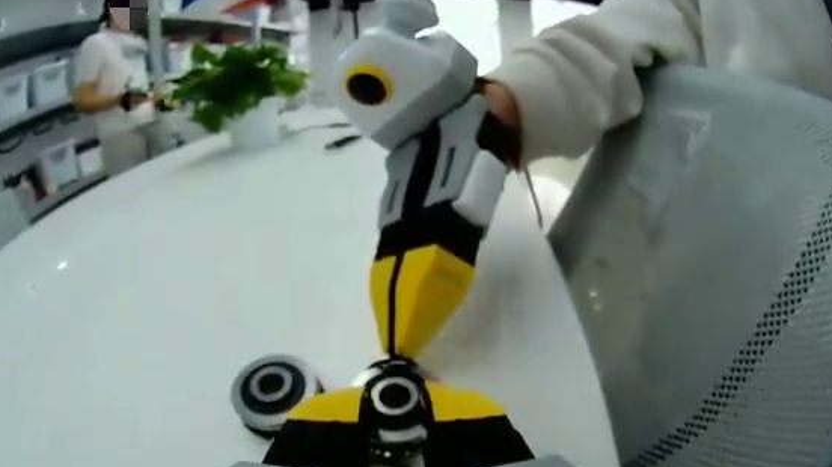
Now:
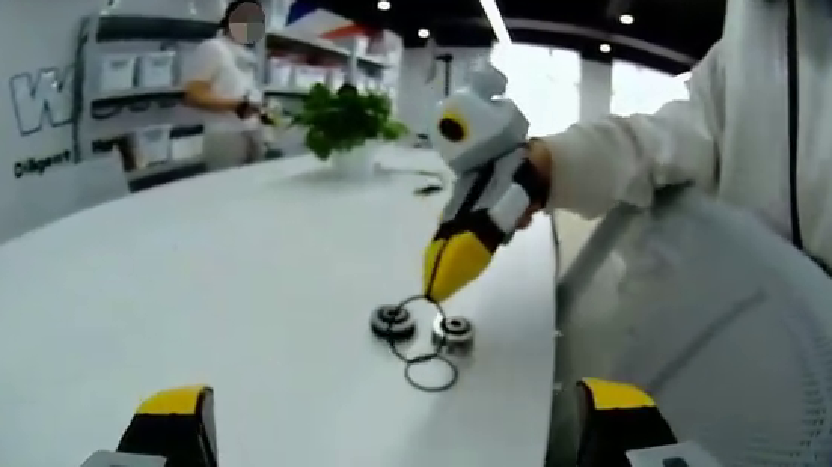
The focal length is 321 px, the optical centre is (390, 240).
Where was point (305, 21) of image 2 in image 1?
[202, 1]
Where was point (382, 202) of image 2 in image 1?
[284, 167]
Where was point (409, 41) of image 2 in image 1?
[314, 4]
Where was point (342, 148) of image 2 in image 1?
[235, 113]
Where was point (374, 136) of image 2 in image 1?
[271, 93]
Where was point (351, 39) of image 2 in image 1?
[253, 10]
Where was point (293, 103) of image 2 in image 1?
hidden
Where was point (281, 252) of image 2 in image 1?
[140, 270]
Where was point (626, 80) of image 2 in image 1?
[546, 14]
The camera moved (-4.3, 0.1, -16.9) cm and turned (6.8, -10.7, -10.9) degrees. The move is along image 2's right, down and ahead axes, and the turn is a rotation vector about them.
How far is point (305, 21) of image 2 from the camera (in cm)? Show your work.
Match in image 1: (202, 1)
Lens distortion: too large to triangulate
Estimated depth: about 307.0 cm
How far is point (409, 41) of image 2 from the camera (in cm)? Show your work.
Match in image 1: (314, 4)
Lens distortion: too large to triangulate
Estimated depth: about 461.6 cm
